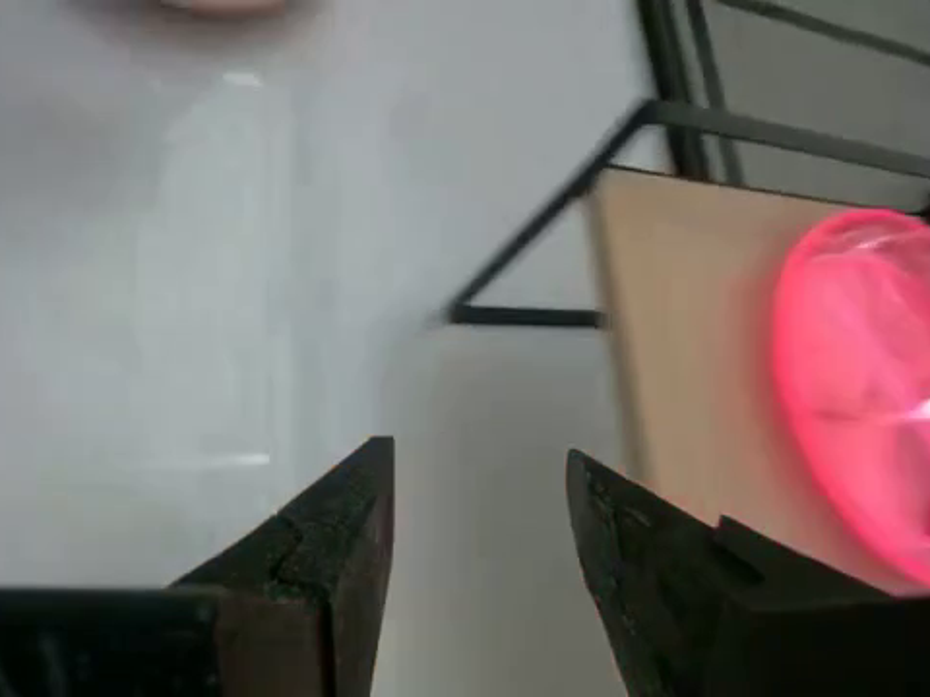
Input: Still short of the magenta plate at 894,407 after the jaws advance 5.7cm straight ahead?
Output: yes
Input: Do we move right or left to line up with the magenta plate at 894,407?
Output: Confirmed: right.
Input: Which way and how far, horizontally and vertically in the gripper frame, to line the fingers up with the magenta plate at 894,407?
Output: Move 18.5cm to the right and 5.5cm down.
